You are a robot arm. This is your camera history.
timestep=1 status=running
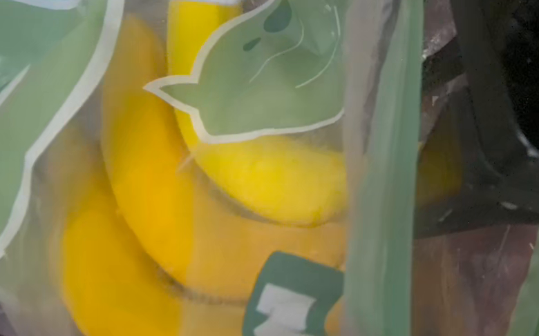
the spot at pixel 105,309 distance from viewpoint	8 in
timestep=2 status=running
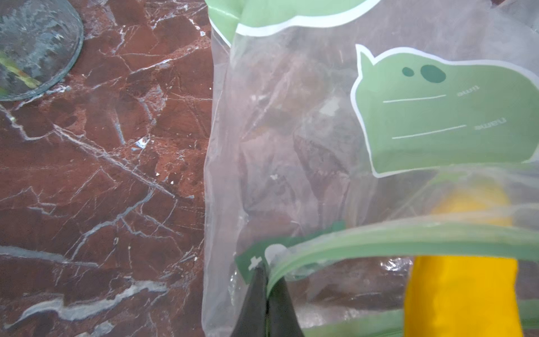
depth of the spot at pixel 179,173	6 in
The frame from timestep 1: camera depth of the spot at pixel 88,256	8 in
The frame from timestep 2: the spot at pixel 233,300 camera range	5 in
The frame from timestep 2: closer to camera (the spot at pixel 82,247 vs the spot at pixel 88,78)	the spot at pixel 82,247
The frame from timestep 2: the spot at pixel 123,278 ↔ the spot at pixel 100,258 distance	1 in
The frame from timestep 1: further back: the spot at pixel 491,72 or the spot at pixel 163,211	the spot at pixel 163,211
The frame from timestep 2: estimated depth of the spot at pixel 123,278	6 in
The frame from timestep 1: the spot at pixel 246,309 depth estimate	7 in
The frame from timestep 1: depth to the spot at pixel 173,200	8 in
